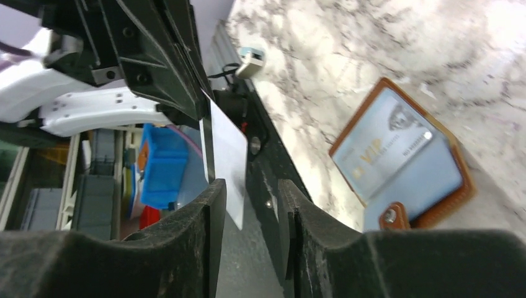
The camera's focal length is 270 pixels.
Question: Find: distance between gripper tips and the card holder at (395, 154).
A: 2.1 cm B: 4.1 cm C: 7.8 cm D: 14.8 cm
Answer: D

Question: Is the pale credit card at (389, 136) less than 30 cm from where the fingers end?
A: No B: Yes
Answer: B

